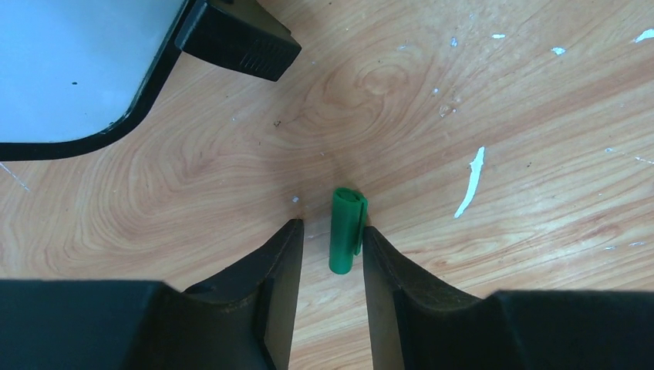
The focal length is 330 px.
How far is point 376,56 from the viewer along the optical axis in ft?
0.366

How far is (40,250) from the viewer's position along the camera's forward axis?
165 mm

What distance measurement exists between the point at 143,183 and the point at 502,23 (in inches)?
5.87

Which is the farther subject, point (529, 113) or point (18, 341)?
point (529, 113)

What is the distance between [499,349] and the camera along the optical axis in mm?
32

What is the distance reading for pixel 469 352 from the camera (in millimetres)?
39

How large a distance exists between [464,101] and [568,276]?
110mm

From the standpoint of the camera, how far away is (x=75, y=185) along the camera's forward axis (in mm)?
143

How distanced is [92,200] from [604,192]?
0.220 meters

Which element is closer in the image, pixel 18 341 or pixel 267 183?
pixel 18 341

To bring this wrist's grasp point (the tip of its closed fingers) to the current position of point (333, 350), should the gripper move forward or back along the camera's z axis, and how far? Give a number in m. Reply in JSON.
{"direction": "forward", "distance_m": 0.050}

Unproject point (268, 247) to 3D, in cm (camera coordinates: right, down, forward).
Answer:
(-2.1, 1.9, 10.7)

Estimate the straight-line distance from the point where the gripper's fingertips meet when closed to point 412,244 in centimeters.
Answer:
3.8

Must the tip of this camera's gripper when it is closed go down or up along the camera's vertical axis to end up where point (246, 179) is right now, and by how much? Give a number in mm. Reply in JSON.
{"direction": "up", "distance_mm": 22}

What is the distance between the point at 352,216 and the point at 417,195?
0.094ft

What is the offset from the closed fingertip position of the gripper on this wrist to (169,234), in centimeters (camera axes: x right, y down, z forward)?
(-7.6, 0.3, 0.7)

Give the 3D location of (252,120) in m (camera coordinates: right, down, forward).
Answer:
(-0.030, -0.025, 0.125)

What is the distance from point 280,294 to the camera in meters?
0.088

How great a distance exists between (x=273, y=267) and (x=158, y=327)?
0.186 feet

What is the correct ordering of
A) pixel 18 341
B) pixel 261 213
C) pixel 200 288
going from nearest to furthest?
pixel 18 341, pixel 200 288, pixel 261 213

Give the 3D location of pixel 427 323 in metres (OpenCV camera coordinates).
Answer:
(0.013, 0.019, 0.046)

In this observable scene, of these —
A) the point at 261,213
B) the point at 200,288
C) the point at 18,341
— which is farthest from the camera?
the point at 261,213

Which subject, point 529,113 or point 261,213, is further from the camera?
point 261,213

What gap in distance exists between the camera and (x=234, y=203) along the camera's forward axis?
0.145 meters

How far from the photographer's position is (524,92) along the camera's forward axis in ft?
0.380

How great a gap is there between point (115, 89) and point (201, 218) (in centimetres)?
7.7

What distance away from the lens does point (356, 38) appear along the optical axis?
109 millimetres
